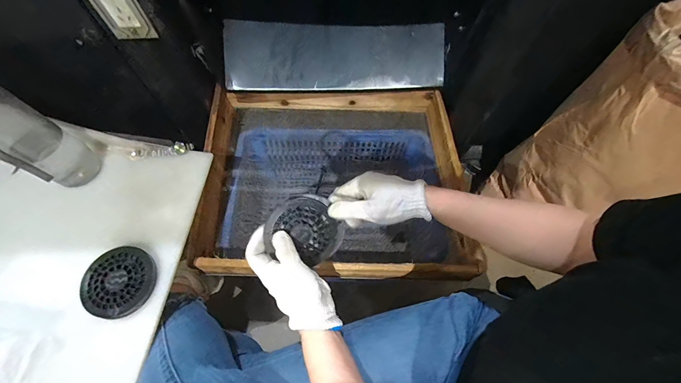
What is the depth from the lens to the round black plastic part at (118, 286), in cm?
43.4
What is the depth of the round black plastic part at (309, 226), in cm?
40.9
